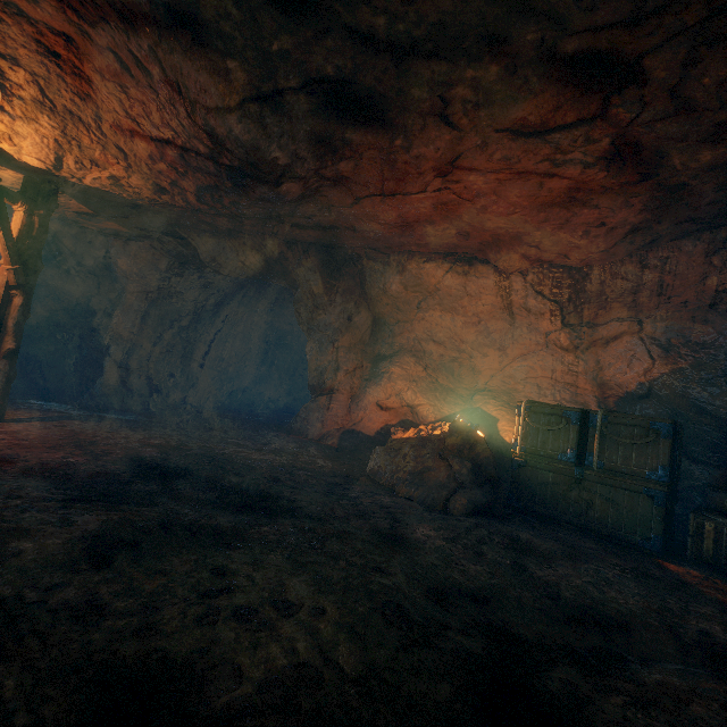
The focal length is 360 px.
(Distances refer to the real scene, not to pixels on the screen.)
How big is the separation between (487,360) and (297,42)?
26.6 feet

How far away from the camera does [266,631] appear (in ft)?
7.14

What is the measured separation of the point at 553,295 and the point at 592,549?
540 cm

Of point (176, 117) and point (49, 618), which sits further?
point (176, 117)

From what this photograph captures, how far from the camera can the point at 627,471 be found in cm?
514

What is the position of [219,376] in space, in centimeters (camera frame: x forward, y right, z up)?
(1633, -645, -59)

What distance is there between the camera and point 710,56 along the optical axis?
3184 mm

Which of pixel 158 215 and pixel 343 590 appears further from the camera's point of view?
pixel 158 215

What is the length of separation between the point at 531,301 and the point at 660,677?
7431 millimetres

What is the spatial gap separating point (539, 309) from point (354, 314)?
4798 millimetres

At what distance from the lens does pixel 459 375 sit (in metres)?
10.7

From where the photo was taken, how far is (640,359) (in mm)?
7574

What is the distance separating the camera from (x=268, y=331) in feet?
57.1

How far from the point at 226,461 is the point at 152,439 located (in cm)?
216

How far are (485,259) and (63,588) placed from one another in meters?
8.86

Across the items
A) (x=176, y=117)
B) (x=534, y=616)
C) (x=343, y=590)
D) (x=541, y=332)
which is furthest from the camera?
(x=541, y=332)

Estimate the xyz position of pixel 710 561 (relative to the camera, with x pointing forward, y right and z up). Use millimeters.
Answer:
(4523, 4318, -2467)

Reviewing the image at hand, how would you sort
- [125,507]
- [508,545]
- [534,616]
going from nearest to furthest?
[534,616], [125,507], [508,545]

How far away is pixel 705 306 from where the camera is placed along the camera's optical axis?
266 inches

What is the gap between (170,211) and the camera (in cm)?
852

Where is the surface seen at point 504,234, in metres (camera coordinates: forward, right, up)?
(7.36, 2.86, 2.61)

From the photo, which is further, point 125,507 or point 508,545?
point 508,545

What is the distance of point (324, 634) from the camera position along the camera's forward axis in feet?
7.07
